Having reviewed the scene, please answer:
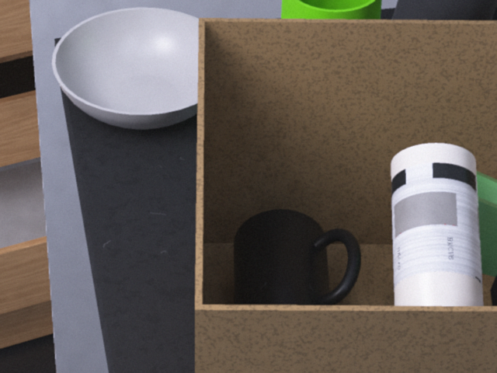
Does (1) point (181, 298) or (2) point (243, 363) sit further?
(1) point (181, 298)

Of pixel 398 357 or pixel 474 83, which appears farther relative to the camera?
pixel 474 83

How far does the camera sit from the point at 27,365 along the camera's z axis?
258.9 centimetres

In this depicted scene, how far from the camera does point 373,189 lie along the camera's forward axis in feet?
4.469

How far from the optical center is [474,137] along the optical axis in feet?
4.361

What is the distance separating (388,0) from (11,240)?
89.4 cm

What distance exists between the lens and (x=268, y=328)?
104.2cm

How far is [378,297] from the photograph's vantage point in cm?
135.4

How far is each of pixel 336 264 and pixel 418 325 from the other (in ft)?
1.119

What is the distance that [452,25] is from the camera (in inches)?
49.64

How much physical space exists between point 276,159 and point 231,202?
56 millimetres

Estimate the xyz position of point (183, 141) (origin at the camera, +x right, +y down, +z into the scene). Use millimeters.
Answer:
(-56, -39, 1500)

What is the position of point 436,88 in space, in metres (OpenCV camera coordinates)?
(0.140, -0.073, 1.299)

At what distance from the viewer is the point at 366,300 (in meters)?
1.351

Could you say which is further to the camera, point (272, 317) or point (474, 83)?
point (474, 83)

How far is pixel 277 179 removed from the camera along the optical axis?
1.354 metres

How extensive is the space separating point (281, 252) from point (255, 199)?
0.097 m
